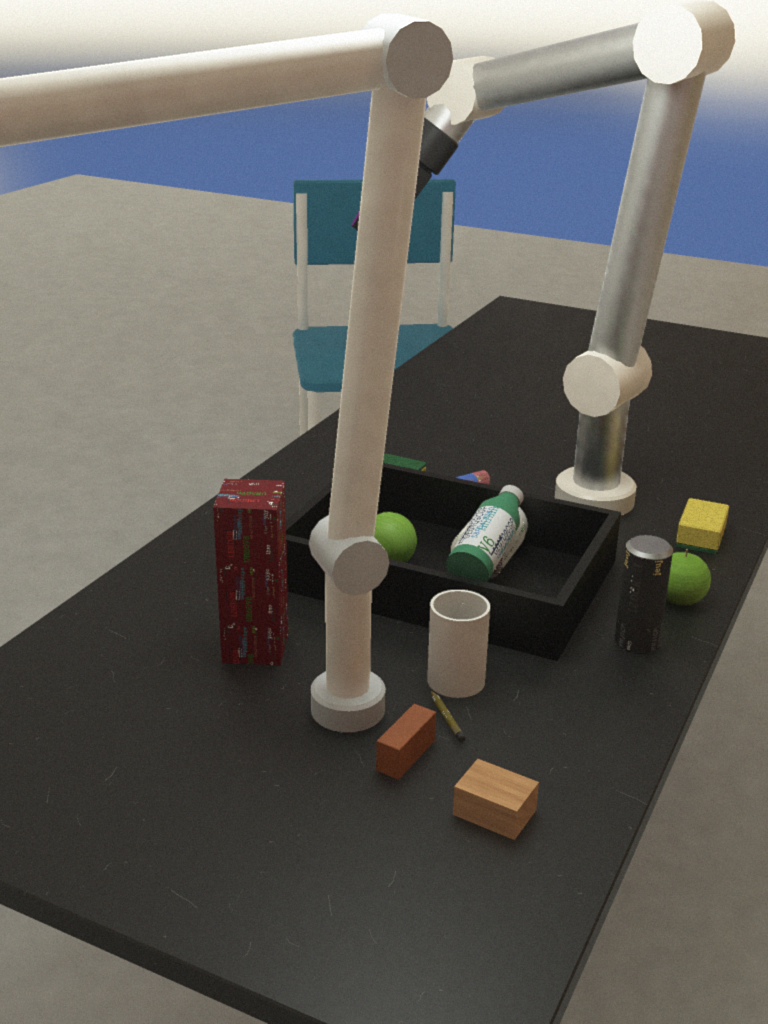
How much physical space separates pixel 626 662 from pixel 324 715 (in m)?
0.370

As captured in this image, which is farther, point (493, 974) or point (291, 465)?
point (291, 465)

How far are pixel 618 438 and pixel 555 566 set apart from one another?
8.93 inches

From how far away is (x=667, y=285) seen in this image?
17.230ft

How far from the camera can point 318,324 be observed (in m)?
4.691

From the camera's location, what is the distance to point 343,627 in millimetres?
1213

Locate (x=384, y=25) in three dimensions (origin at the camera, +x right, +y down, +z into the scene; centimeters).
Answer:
(0.0, -40.1, 98.3)

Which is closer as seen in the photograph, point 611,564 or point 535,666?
point 535,666

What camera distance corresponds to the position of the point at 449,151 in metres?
1.779

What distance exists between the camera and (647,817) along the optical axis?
1173mm

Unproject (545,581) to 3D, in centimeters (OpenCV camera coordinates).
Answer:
(20.8, 9.0, 153.8)

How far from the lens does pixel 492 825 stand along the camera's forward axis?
3.693ft

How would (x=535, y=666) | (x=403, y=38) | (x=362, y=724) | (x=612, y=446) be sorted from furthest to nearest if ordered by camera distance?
1. (x=612, y=446)
2. (x=535, y=666)
3. (x=362, y=724)
4. (x=403, y=38)

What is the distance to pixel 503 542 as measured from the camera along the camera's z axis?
1.438 metres

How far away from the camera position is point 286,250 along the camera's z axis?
5.665 m

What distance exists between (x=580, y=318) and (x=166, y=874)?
1.740 meters

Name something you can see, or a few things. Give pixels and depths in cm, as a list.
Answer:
- box (251, 570): 130.9 cm
- mug (458, 643): 128.3 cm

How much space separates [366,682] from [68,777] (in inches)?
12.41
